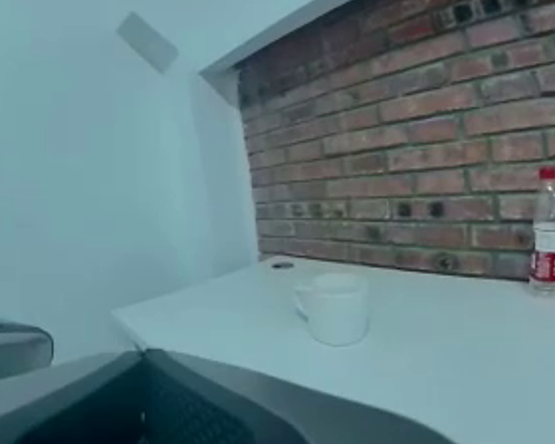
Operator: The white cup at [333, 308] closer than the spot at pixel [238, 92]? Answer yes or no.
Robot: Yes
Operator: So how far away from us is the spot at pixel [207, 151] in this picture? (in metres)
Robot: 0.939 m
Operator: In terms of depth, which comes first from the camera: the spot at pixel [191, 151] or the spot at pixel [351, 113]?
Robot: The spot at pixel [351, 113]
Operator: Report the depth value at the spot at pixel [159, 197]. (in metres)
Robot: 0.936 m
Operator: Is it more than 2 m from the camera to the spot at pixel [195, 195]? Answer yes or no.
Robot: No
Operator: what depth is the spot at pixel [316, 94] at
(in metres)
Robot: 0.850 m
